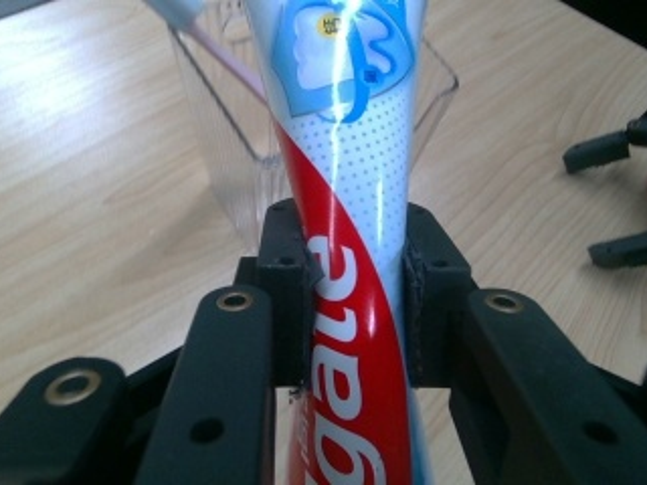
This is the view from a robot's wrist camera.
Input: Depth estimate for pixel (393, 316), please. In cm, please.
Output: Looks like 8.5cm.
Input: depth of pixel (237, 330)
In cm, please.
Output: 6.8cm or so.
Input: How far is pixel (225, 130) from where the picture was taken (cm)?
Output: About 18.5cm from the camera.
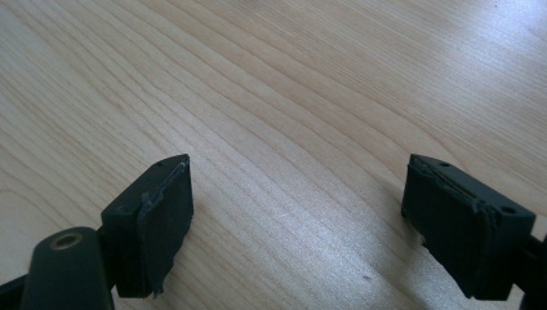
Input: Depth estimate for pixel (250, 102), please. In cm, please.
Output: Looks like 12.8cm.
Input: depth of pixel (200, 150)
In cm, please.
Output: 11.6cm or so.
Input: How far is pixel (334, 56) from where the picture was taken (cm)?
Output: About 14.2cm from the camera.
